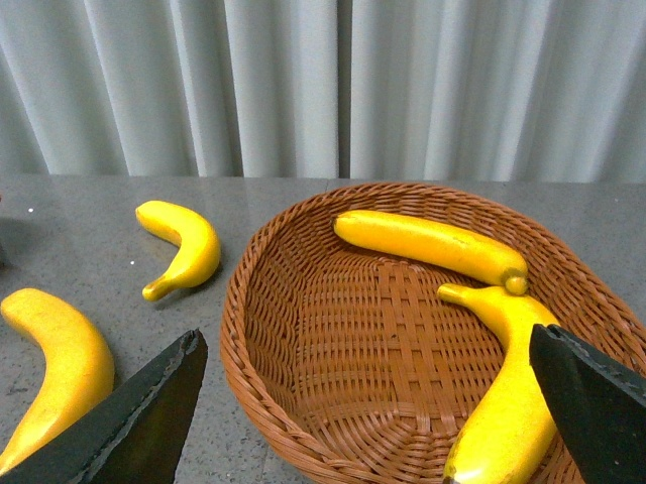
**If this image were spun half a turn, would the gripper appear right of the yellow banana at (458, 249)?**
yes

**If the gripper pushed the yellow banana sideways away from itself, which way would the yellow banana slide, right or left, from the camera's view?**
right

